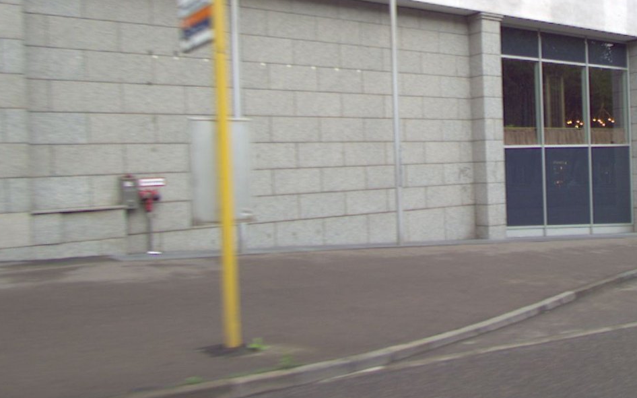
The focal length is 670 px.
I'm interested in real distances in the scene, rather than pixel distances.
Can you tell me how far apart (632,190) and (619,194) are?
653 millimetres

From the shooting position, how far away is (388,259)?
33.9 ft

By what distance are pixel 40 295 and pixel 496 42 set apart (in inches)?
430

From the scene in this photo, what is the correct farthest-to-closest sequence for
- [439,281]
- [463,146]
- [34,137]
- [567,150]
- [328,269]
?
[567,150]
[463,146]
[34,137]
[328,269]
[439,281]

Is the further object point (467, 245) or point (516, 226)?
point (516, 226)

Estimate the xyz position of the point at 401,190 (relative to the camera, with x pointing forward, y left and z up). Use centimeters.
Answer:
(1240, -158, 16)

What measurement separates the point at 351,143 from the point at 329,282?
537 centimetres

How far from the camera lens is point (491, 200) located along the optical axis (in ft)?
47.9

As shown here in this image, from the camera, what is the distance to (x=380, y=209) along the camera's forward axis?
44.6ft

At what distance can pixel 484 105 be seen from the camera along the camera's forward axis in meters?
14.5

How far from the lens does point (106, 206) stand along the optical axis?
10.5 metres

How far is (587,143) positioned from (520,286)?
32.7ft

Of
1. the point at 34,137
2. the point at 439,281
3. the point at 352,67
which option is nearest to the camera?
the point at 439,281

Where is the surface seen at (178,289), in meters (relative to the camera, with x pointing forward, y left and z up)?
(7.71, 1.52, -0.97)

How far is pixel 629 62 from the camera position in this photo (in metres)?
18.0

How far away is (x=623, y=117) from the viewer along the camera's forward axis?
60.1 feet

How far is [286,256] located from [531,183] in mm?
8318

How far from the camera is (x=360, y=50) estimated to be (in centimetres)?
1332

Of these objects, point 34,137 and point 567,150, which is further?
point 567,150

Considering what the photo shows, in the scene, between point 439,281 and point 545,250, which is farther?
point 545,250

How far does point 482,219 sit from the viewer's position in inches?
583

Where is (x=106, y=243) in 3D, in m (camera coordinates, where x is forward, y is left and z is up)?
(10.52, 3.12, -0.63)

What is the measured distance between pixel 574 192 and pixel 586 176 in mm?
733
